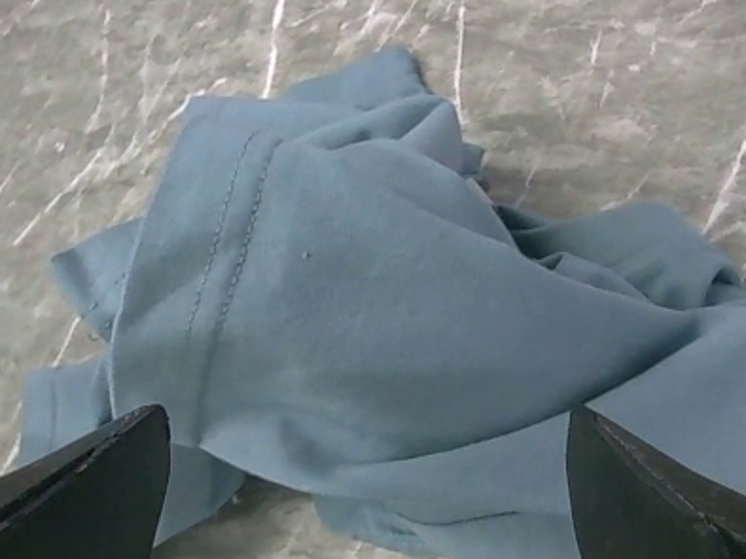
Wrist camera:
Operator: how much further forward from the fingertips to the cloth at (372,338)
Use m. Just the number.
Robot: 0.030
